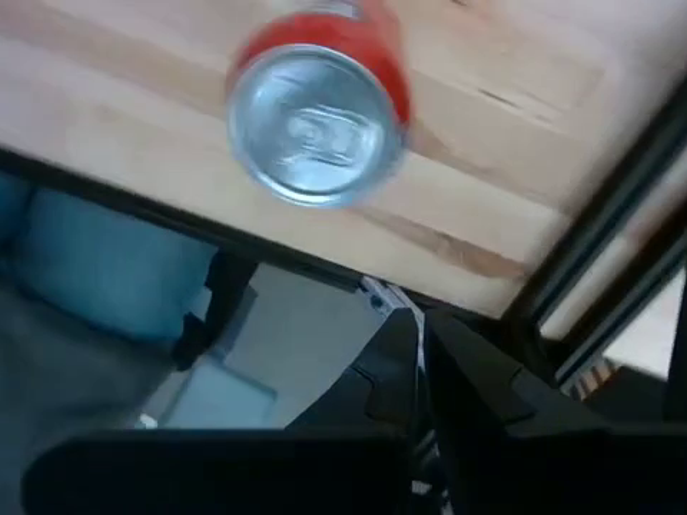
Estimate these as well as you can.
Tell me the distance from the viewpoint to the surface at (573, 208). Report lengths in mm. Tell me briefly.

Maybe 281 millimetres.

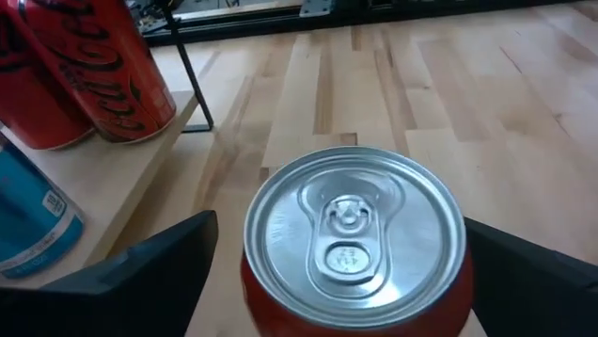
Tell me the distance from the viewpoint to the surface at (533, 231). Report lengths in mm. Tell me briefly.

Maybe 195 millimetres.

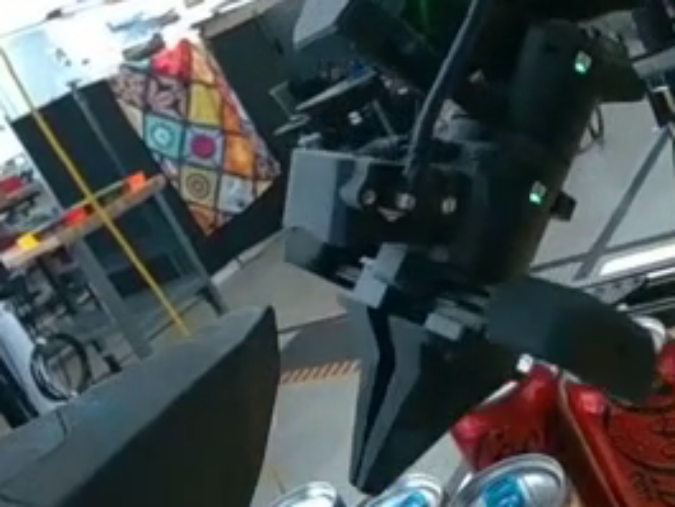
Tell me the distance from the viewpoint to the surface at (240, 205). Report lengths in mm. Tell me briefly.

Maybe 5802 millimetres.

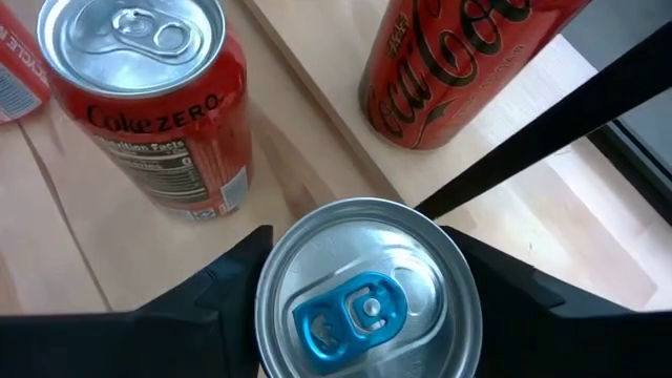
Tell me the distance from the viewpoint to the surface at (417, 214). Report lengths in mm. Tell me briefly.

Maybe 82 millimetres.

